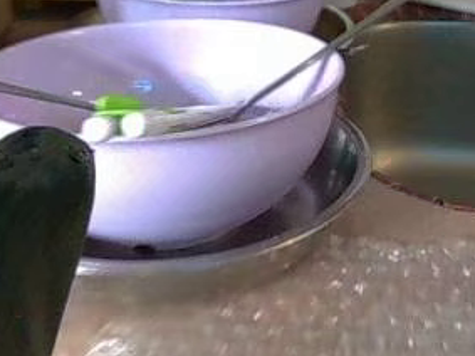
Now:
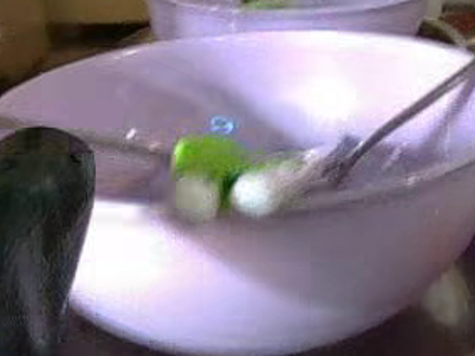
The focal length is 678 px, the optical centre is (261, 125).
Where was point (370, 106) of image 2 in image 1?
[256, 76]
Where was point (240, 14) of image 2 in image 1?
[170, 3]
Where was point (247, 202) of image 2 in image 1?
[138, 132]
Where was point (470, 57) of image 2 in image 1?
[325, 44]
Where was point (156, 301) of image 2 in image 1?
hidden
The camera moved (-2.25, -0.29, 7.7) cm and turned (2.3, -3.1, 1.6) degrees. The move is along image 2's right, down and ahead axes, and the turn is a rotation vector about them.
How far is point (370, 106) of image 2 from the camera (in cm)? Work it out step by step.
In image 1: (256, 76)
Lens distortion: small
Corrected for the turn = (256, 76) rotated by (-2.3, 3.1, -1.6) degrees = (292, 103)
Parallax in x = 292 - 370 = -78 px
Pixels from centre = 292 - 261 = 31 px
Depth = (focal length * move right - pixels from centre * move ahead) / parallax = (678 * (-2.25) - 31 * 7.7) / (-78) = (-1525.5 - 238.7) / (-78) = -1764.2 / (-78) = 22.6 cm
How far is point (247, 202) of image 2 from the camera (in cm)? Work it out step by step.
In image 1: (138, 132)
Lens distortion: small
Corrected for the turn = (138, 132) rotated by (-2.3, 3.1, -1.6) degrees = (176, 162)
Parallax in x = 176 - 247 = -71 px
Pixels from centre = 176 - 261 = -85 px
Depth = (focal length * move right - pixels from centre * move ahead) / parallax = (678 * (-2.25) - (-85) * 7.7) / (-71) = (-1525.5 - (-654.5)) / (-71) = -871 / (-71) = 12.3 cm
